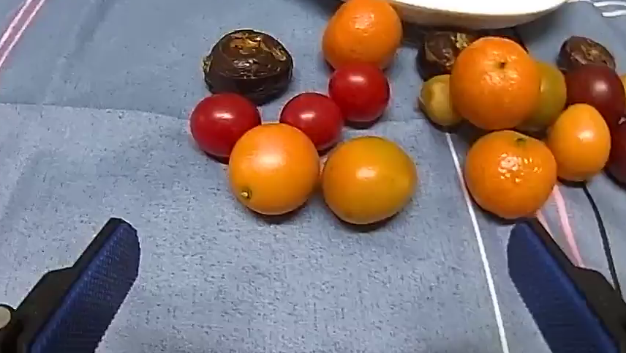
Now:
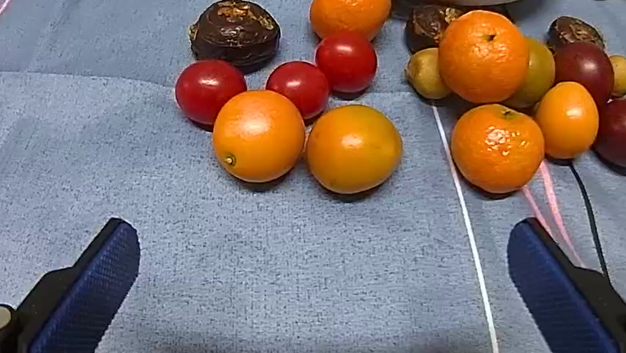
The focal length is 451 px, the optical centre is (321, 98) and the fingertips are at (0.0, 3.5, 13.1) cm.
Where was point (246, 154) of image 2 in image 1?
[262, 187]
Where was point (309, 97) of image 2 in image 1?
[323, 129]
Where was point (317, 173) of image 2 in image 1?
[333, 204]
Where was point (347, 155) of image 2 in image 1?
[362, 186]
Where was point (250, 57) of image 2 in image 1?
[263, 89]
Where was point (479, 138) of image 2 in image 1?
[492, 165]
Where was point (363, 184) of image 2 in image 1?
[378, 214]
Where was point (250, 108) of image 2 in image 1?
[265, 142]
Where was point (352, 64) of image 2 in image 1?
[365, 94]
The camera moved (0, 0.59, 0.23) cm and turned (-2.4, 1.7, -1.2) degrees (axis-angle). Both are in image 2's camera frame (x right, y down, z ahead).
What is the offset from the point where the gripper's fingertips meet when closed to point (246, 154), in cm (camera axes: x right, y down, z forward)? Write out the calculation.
In image 1: (262, 187)
Lens distortion: too large to triangulate
Estimated depth: about 16.9 cm
Right of the camera = (x - centre x) * depth / focal length = (246 - 321) * 16.9 / 451 = -2.8 cm
Down from the camera = (y - centre y) * depth / focal length = (154 - 98) * 16.9 / 451 = 2.1 cm
Offset = (right, down, depth) - fingertips = (-2.8, 2.1, 16.9) - (0.0, 3.5, 13.1) = (-2.8, -1.4, 3.8) cm
Between the fingers? no
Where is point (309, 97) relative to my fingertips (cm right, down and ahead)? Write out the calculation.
In image 1: (323, 129)
Lens distortion: small
Without the rotation = (323, 129) rotated by (2.4, -1.7, 1.2) degrees = (309, 110)
Shift in y = 110 - 97 = 13 px
Pixels from centre = 110 - 98 = 12 px
Depth = (focal length * move down - pixels from centre * move ahead) / shift = (451 * 0.59 - 12 * 0.23) / 13 = (266.09 - 2.76) / 13 = 263.33 / 13 = 20.3 cm
Right of the camera = (x - centre x) * depth / focal length = (309 - 321) * 20.3 / 451 = -0.5 cm
Down from the camera = (y - centre y) * depth / focal length = (97 - 98) * 20.3 / 451 = 0.0 cm
Offset = (right, down, depth) - fingertips = (-0.5, 0.0, 20.3) - (0.0, 3.5, 13.1) = (-0.5, -3.5, 7.2) cm
Between the fingers? no
